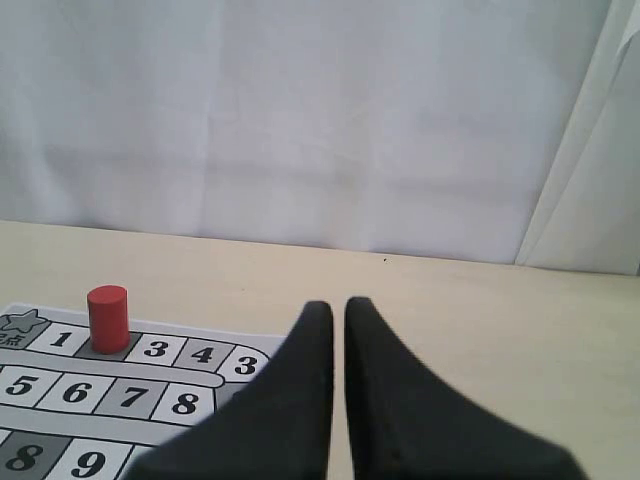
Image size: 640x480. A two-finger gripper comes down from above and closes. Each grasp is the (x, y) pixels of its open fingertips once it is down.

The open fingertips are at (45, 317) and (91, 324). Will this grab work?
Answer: No

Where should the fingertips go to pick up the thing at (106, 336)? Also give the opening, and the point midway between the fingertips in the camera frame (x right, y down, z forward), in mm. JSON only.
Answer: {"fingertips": [[76, 326], [139, 318]], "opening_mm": 55, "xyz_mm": [-199, 96, 468]}

